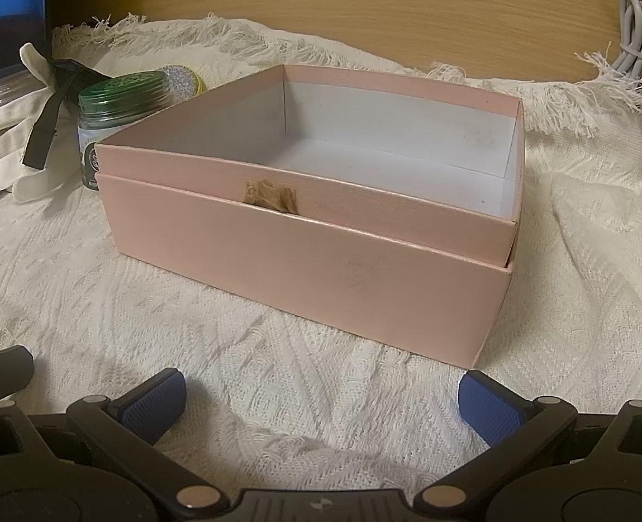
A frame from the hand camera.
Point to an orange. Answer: no orange in view
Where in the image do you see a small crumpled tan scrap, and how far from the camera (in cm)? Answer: (x=271, y=195), 14 cm
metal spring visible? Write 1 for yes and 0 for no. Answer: 0
